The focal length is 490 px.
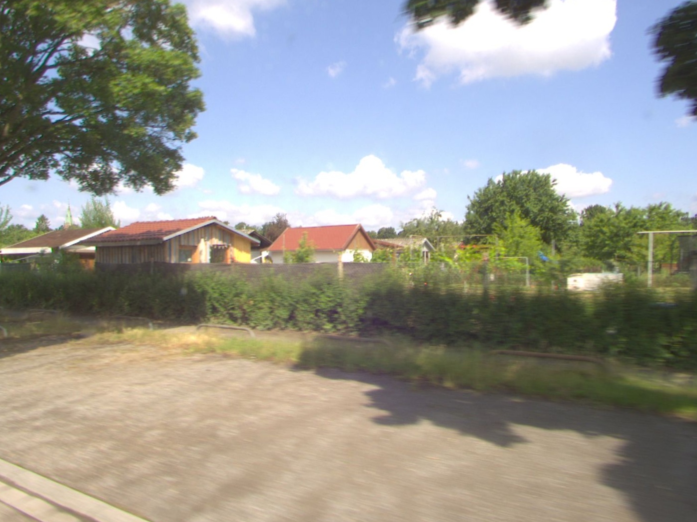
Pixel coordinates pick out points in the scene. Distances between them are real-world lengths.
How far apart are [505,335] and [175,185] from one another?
27.7 feet

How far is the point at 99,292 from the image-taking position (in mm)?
14221

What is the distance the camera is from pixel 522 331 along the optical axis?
8185mm

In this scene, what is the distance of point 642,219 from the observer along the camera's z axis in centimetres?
3301

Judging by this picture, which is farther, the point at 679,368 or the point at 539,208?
the point at 539,208

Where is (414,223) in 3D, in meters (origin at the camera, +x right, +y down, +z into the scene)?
(5.03, -2.77, 37.76)

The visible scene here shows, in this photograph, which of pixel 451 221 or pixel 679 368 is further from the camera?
pixel 451 221

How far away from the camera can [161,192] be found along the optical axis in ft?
39.2

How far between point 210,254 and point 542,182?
118ft

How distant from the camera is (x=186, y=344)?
856 centimetres

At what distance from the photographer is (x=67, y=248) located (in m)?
20.2

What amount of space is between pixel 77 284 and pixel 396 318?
10728mm

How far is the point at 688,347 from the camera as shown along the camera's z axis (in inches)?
281

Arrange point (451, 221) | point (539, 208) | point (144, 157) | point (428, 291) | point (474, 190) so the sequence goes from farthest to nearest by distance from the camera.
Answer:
point (474, 190)
point (539, 208)
point (451, 221)
point (144, 157)
point (428, 291)

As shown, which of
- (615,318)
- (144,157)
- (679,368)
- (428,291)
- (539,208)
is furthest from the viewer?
(539,208)

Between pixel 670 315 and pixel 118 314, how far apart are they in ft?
42.7

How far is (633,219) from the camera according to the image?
33065 mm

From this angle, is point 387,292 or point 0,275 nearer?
point 387,292

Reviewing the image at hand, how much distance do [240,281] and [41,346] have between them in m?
4.45

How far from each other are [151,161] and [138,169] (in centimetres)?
92

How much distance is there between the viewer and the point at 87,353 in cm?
793

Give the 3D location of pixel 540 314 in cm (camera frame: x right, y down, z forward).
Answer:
(310, 84, 803)

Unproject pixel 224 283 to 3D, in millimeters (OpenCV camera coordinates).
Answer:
(-3113, 540, 12221)
